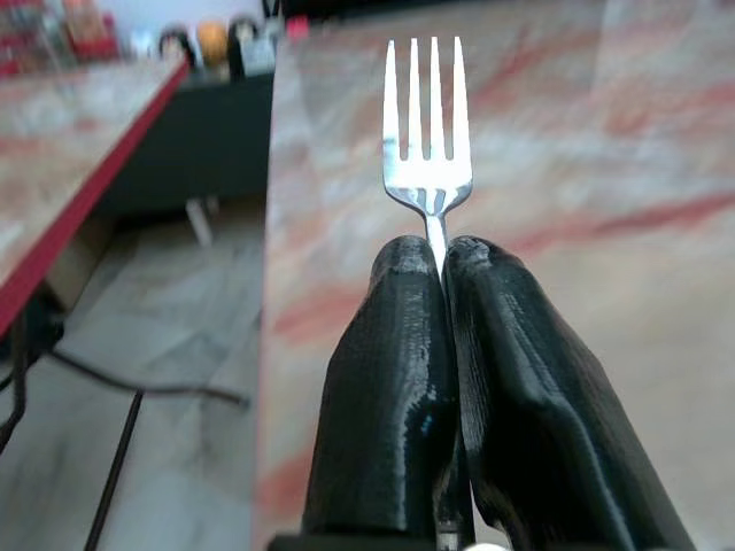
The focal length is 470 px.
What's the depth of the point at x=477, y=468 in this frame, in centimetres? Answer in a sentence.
The distance between the lens and the point at x=477, y=468 is 6.8 cm.
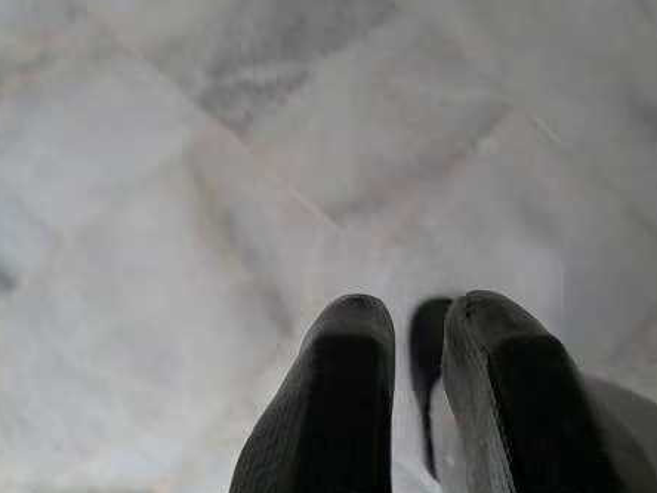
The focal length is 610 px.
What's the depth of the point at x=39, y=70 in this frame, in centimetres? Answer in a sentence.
The distance between the lens and the point at x=39, y=70 is 79.2 cm.
